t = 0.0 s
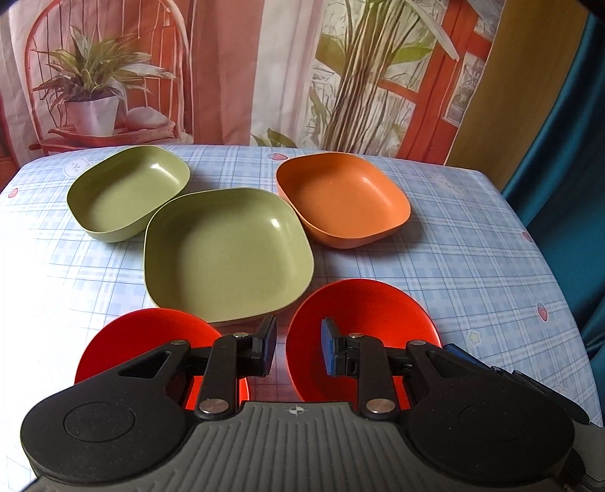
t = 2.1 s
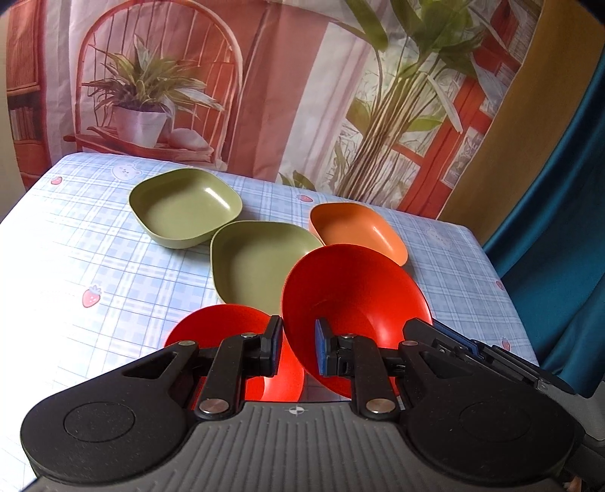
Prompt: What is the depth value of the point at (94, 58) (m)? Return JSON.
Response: {"answer_m": 0.353}

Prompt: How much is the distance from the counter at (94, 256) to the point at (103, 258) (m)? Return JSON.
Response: {"answer_m": 0.013}

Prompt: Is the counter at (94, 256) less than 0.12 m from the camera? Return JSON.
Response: {"answer": false}

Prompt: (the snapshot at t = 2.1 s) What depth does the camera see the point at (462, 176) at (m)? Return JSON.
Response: {"answer_m": 0.534}

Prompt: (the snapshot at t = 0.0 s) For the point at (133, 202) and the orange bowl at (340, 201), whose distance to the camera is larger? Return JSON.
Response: {"answer": "orange bowl at (340, 201)"}

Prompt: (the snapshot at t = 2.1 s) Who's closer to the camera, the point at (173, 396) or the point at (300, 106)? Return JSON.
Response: {"answer": "point at (173, 396)"}

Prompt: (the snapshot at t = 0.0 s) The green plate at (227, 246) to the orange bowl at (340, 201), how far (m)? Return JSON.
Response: {"answer_m": 0.147}

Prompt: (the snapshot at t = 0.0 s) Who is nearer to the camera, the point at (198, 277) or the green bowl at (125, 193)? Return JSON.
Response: {"answer": "point at (198, 277)"}

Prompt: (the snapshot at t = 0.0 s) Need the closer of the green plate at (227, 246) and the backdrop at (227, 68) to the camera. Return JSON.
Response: {"answer": "green plate"}

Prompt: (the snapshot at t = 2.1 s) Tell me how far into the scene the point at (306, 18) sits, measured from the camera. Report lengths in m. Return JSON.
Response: {"answer_m": 0.346}

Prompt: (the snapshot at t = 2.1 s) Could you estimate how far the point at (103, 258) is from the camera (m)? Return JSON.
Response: {"answer_m": 0.276}

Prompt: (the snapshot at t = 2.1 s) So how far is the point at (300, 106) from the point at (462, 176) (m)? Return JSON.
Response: {"answer_m": 0.374}

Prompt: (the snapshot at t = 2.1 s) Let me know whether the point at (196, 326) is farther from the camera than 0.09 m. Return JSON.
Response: {"answer": true}

